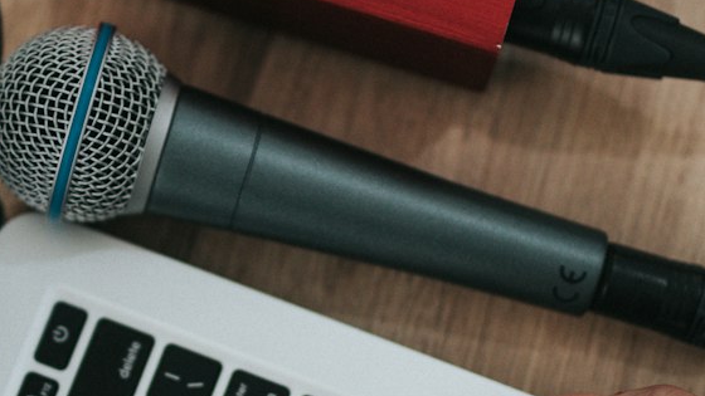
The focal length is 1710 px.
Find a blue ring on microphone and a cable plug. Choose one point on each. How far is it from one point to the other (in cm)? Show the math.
Blue ring on microphone: pixel (79, 117), depth ≈ 42.5 cm
Cable plug: pixel (609, 33), depth ≈ 44.9 cm
Gap in the image plane ≈ 13.9 cm
Depth gap = 44.9 − 42.5 = 2.4 cm
Distance = √(gap in the image plane² + depth gap²) = √(13.9² + 2.4²) = 14.1 cm
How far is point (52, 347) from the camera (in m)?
0.443
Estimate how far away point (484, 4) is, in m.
0.429
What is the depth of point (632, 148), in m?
0.483
